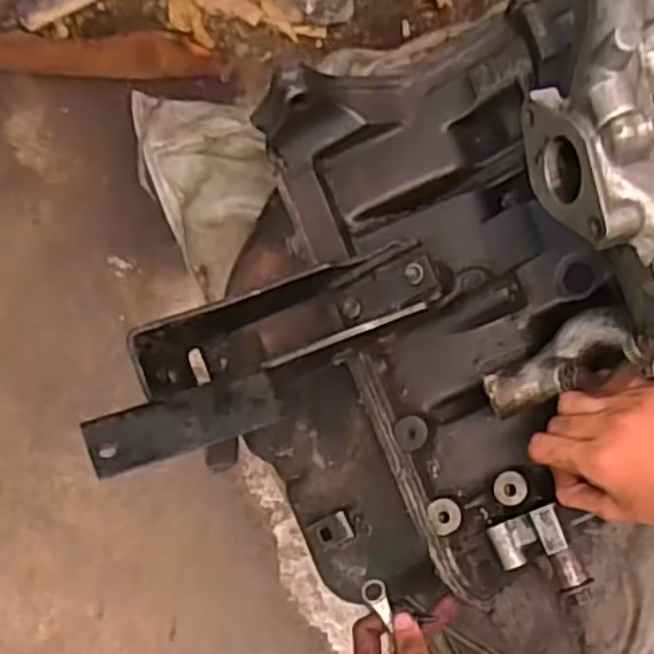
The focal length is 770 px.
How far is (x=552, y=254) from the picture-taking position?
50.2 centimetres

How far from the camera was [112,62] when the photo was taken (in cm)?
133.4

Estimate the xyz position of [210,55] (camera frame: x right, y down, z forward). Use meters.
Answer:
(-0.157, -0.395, 1.334)

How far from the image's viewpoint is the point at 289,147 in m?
0.561

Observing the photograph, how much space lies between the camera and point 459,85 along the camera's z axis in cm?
54.6

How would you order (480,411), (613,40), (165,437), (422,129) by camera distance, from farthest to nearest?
(422,129)
(480,411)
(165,437)
(613,40)

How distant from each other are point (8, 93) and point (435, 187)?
0.971m

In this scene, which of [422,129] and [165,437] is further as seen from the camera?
[422,129]

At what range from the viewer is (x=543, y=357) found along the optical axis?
463 millimetres

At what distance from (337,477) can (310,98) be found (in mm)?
250

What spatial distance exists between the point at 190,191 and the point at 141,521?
0.630 m

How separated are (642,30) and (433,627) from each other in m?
0.382

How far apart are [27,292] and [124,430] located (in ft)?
2.923

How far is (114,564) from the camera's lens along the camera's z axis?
1194 mm

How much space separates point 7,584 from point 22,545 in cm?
6.0

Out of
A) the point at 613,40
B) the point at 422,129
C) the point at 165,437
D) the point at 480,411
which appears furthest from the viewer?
the point at 422,129

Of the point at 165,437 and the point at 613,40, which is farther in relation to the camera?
the point at 165,437

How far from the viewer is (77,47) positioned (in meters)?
1.330

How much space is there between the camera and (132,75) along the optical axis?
4.374 ft

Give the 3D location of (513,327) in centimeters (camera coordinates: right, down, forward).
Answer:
(12.6, 0.1, 50.9)

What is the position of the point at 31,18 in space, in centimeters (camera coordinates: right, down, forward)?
(-39.6, -41.8, 131.4)

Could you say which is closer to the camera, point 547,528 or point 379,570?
point 547,528

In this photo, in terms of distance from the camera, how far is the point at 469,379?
0.515 m
